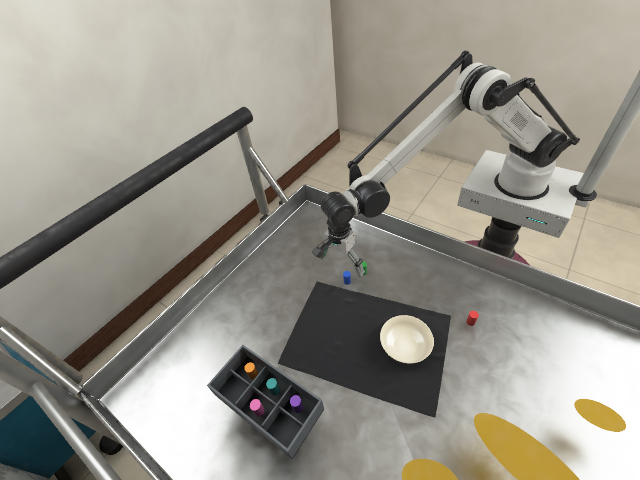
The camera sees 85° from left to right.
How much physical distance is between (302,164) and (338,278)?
1.878 meters

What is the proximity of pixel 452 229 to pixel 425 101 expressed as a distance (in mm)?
1086

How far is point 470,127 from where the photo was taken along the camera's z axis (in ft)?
8.819

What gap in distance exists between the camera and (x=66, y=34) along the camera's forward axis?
4.453 ft

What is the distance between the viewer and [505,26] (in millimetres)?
2160

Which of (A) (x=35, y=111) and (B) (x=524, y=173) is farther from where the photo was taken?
(A) (x=35, y=111)

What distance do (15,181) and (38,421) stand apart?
92.1 cm

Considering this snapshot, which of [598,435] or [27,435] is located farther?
[27,435]

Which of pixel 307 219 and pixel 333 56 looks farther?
pixel 333 56

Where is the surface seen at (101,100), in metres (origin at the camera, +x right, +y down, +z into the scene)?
(-0.958, -0.612, 1.541)

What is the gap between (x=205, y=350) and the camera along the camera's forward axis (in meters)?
1.098

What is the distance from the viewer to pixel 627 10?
5.963 ft

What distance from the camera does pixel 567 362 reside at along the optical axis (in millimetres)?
969

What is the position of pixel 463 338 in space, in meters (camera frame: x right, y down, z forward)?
(0.427, 0.293, 1.045)

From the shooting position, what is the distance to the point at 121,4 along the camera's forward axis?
1470 millimetres

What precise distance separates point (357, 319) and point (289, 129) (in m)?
1.920

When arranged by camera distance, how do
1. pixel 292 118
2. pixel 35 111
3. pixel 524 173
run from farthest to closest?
pixel 292 118
pixel 35 111
pixel 524 173

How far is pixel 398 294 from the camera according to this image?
117.3 cm

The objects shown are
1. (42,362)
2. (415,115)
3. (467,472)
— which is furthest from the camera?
(415,115)

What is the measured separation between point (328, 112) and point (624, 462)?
279.1 centimetres

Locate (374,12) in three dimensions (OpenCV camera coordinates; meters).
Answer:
(0.397, -1.658, 2.560)

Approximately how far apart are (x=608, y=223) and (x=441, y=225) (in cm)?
105.7

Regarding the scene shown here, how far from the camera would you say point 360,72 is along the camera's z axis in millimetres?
2933
